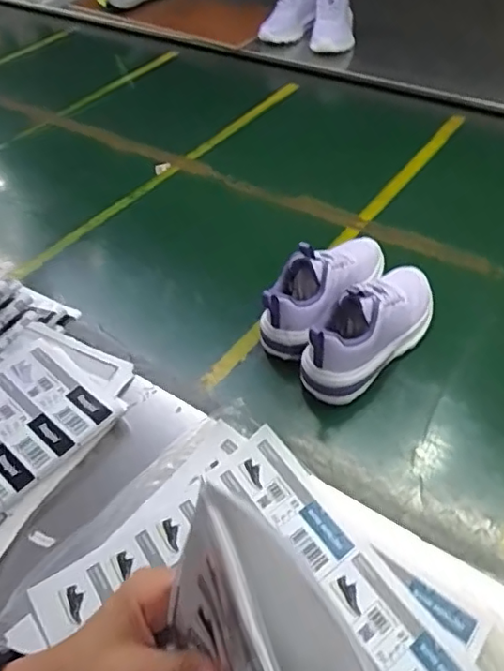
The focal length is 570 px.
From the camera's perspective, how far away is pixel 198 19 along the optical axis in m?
1.483

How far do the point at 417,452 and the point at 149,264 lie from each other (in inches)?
18.13

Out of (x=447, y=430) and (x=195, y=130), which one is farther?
(x=195, y=130)

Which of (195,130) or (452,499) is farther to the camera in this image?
(195,130)

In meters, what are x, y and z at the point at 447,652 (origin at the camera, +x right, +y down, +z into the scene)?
(0.141, 0.226, 0.412)

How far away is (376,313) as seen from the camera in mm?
580

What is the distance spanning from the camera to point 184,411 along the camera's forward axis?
0.605 meters

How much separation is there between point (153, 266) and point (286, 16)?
0.763 m

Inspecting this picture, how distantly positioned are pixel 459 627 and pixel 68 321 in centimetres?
52.1

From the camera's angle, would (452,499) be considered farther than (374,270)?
No

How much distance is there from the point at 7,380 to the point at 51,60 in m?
1.132

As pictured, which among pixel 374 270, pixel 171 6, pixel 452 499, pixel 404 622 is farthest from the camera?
pixel 171 6

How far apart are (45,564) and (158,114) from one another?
3.375 feet

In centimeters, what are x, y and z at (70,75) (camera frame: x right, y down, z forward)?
(-46.0, -66.9, 146.5)

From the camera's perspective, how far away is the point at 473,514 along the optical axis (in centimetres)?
51.2

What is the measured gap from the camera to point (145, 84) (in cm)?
125.1

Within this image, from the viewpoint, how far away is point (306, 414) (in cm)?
60.9

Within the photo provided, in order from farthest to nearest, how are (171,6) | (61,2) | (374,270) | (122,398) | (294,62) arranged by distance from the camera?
(61,2)
(171,6)
(294,62)
(374,270)
(122,398)

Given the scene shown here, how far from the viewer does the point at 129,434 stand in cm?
60.4

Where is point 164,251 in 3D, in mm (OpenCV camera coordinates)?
(-125, -124, 840)

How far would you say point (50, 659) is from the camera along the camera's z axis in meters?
0.347

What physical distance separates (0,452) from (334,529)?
31.8 centimetres

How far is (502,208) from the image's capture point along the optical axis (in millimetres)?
1245
